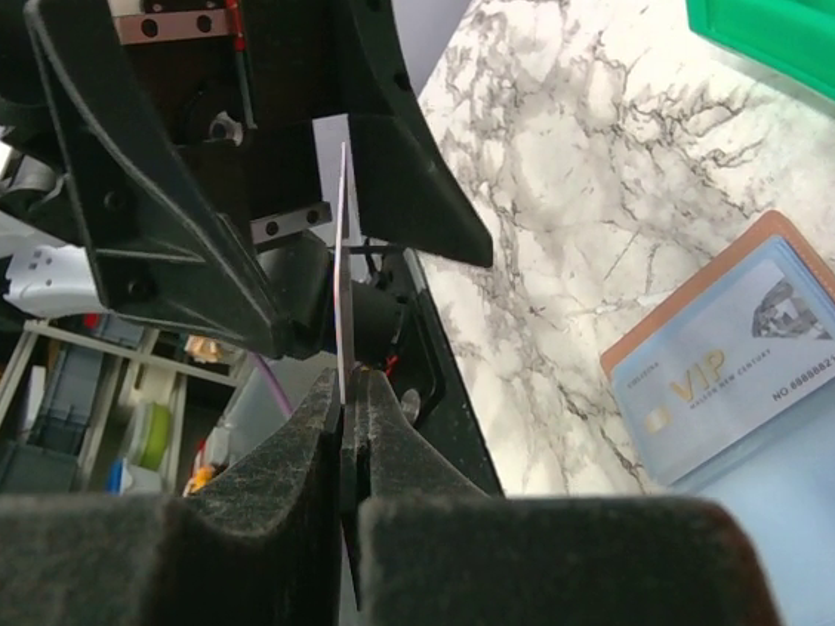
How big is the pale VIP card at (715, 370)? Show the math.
True size: about 8.0 cm
Opposite edges: (640, 419), (812, 309)
Size in the image = sqrt((812 - 640)^2 + (419 - 309)^2) = 204 px
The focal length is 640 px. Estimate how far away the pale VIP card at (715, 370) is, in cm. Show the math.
Depth = focal length * true size / size in the image = 640 * 8.0 / 204 = 25.1 cm
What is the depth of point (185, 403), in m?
2.691
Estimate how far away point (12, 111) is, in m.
0.267
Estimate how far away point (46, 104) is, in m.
0.263
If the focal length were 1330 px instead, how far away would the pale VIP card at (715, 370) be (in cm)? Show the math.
Depth = focal length * true size / size in the image = 1330 * 8.0 / 204 = 52.2 cm
